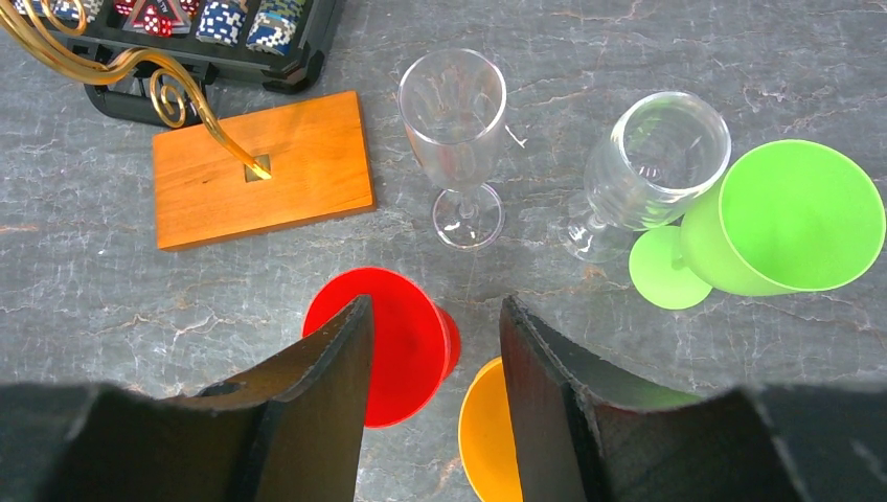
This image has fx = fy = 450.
Operator: How far left or right of the fingertips is the golden rack curl near x=96, y=73?
A) 18.7cm to the left
B) 18.7cm to the right
Robot: A) 18.7cm to the left
Operator: Forward gap along the approach axis between gripper tips and the golden rack curl near x=96, y=73?
A) 8.7cm
B) 25.7cm
C) 44.2cm
D) 14.9cm
Robot: D) 14.9cm
